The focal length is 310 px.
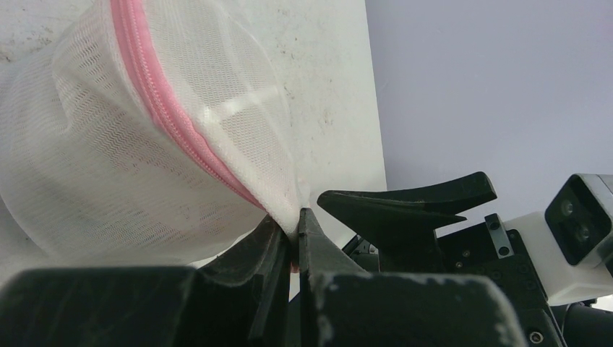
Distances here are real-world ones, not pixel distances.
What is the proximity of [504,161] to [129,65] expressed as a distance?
0.729m

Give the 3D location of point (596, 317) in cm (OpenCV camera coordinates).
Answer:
(18.7, 9.0, 19.8)

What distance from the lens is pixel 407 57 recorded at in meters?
0.700

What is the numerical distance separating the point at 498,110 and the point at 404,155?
21.5cm

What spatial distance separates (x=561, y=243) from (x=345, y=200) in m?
0.130

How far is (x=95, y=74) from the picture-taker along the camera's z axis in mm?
118

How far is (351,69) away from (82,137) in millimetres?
536

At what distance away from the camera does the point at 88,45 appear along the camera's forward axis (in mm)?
115

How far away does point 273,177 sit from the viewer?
0.430ft

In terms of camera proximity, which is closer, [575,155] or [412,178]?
[575,155]

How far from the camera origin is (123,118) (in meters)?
0.125

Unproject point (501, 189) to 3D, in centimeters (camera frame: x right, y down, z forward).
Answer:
(42.4, 2.7, 66.9)

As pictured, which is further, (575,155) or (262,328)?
(575,155)

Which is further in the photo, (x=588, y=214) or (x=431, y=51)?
(x=431, y=51)

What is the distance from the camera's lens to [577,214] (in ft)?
0.563

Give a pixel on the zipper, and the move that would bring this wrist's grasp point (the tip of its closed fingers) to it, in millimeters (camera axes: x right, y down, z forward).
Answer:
[166, 115], offset (-43, -39, -40)

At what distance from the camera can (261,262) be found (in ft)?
0.266

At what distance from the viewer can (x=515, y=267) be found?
17.8cm
